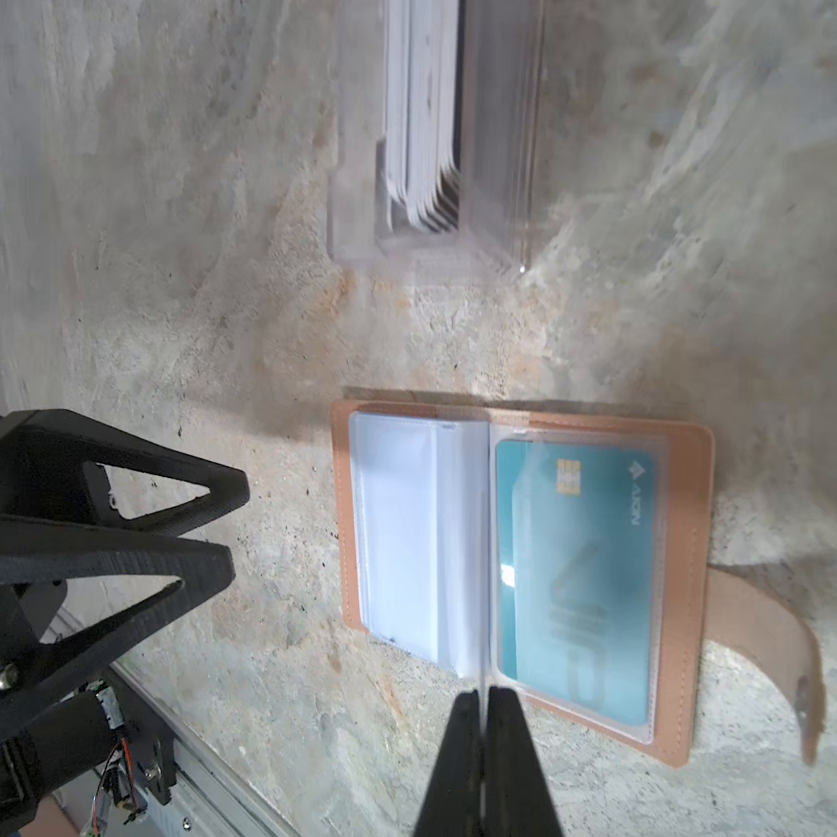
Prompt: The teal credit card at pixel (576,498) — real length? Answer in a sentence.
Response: The real-world length of the teal credit card at pixel (576,498) comes to approximately 8.8 cm.

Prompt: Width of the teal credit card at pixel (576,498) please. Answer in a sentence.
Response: Width-wise, the teal credit card at pixel (576,498) comes in at 5.4 cm.

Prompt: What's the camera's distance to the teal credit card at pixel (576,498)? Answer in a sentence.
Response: From the lens, the teal credit card at pixel (576,498) is about 15.6 cm away.

